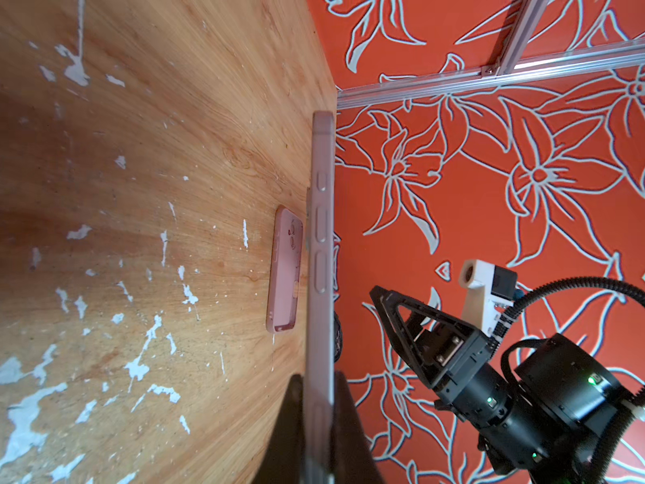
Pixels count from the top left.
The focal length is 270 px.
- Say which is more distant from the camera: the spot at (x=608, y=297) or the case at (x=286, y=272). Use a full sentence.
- Between the spot at (x=608, y=297) and the case at (x=286, y=272), the one lying at greater depth is the spot at (x=608, y=297).
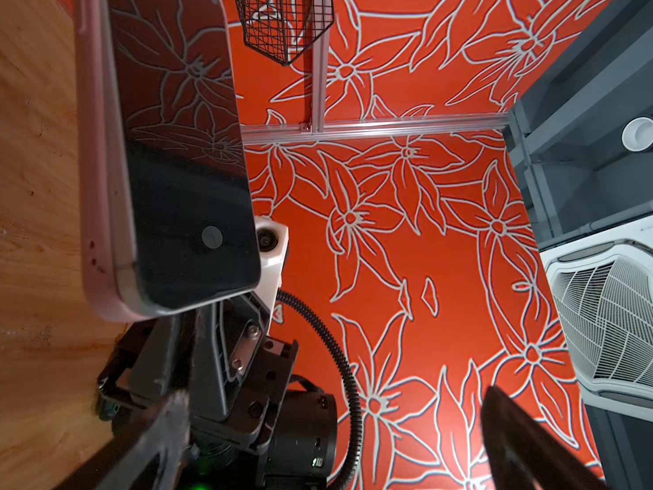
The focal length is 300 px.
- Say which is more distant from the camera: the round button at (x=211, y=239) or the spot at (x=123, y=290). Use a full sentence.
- Between the round button at (x=211, y=239) and the spot at (x=123, y=290), the one lying at greater depth is the round button at (x=211, y=239).
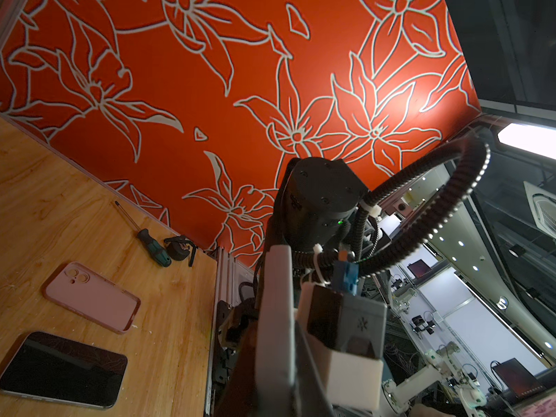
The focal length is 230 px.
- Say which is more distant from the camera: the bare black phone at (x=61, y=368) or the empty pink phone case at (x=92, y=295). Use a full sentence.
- Between the bare black phone at (x=61, y=368) and the empty pink phone case at (x=92, y=295), the one lying at greater depth is the empty pink phone case.
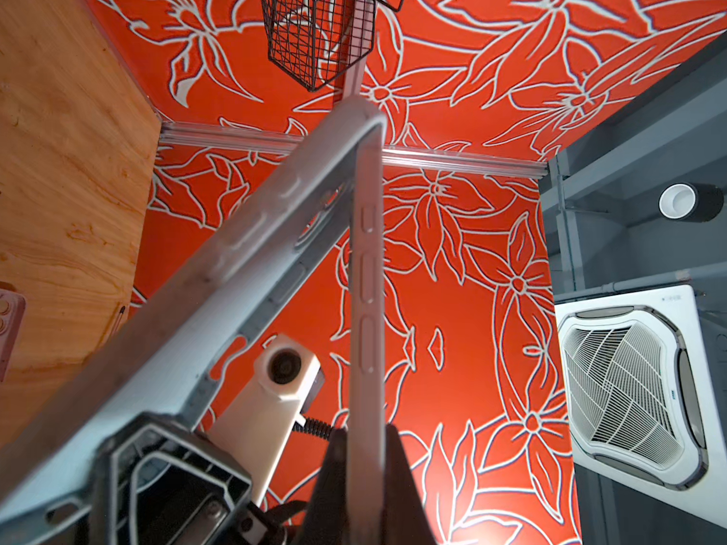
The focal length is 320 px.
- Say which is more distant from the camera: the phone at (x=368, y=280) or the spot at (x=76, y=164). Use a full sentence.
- Between the phone at (x=368, y=280) and the spot at (x=76, y=164), the one lying at greater depth is the spot at (x=76, y=164).
